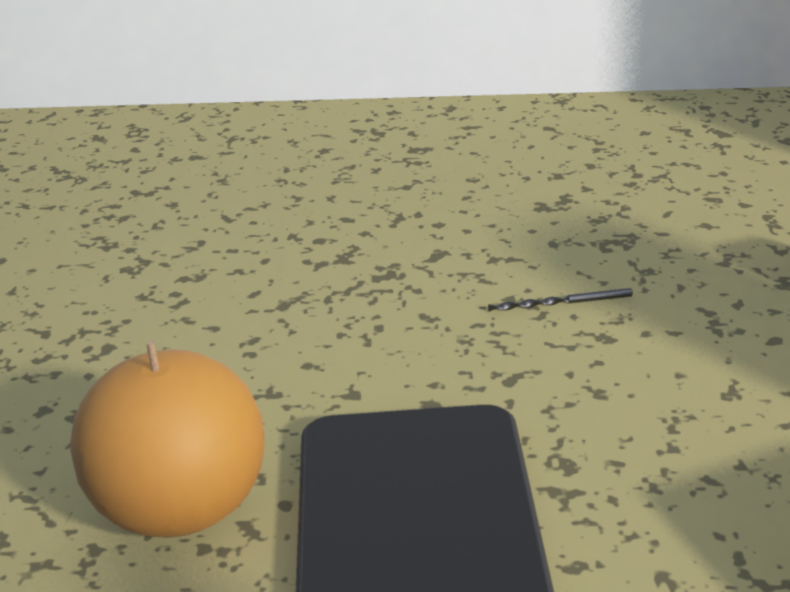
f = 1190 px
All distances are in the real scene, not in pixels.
> Distance of the spot at x=439, y=500 relative to the spot at x=343, y=314?
roughly 14.0 centimetres
> Distance of the spot at x=522, y=546 relative to the spot at x=16, y=97?
roughly 51.2 centimetres
> Distance of the spot at x=759, y=390 relative to the spot at x=392, y=558?
roughly 16.6 centimetres
